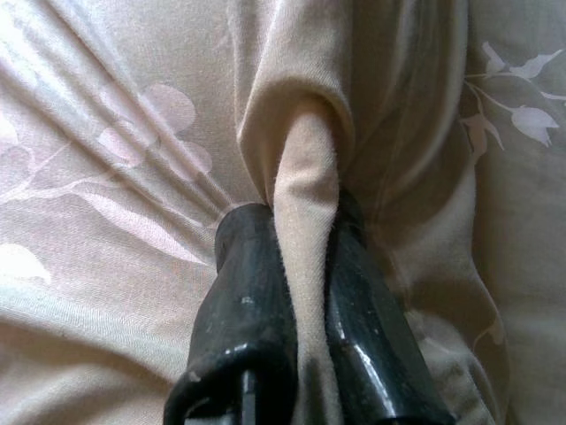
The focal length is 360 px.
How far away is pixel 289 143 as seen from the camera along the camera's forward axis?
0.222 feet

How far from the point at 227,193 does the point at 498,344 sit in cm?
10.0

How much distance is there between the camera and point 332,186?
6.5 centimetres

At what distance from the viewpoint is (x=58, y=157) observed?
0.096m

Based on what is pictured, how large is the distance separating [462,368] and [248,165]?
0.261 ft

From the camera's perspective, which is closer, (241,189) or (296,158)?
(296,158)

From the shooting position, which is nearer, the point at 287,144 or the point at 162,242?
the point at 287,144

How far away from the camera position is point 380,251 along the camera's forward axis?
0.101 meters

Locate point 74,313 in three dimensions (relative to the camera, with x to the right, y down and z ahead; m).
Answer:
(-0.051, 0.026, 0.088)

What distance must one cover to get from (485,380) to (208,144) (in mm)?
103

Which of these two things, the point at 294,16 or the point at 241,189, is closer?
the point at 294,16

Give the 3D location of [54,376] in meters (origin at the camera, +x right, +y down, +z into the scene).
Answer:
(-0.055, 0.041, 0.086)

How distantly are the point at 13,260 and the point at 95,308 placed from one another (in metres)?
0.025

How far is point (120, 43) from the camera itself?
3.44 inches

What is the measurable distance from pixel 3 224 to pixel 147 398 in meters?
0.059

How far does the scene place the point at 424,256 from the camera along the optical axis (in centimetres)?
10.1

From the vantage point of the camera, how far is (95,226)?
96mm

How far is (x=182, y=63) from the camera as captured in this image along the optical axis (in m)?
0.085

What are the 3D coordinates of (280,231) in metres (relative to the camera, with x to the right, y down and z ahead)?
(0.000, 0.004, 0.065)

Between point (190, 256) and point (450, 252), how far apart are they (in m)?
0.074

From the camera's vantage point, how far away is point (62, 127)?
9.5cm
